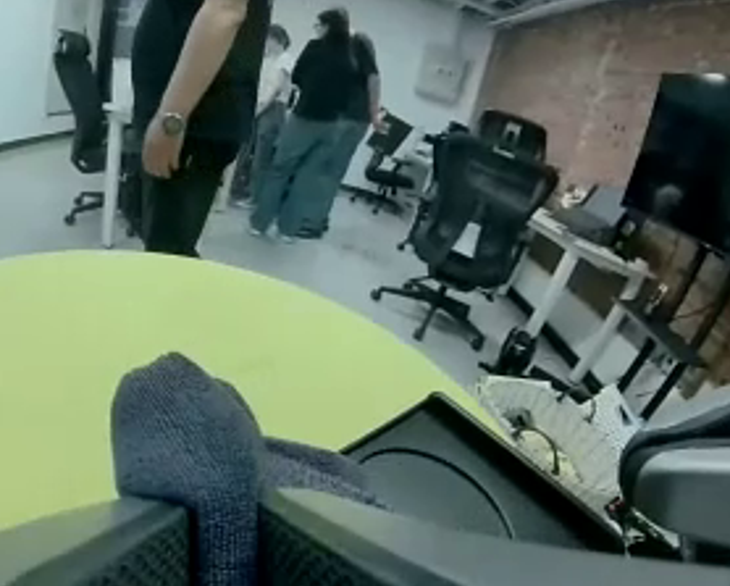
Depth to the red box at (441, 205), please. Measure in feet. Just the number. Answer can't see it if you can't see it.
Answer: can't see it
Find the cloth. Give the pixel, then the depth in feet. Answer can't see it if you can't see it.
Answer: (187, 448), 0.3 feet
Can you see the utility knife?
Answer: no
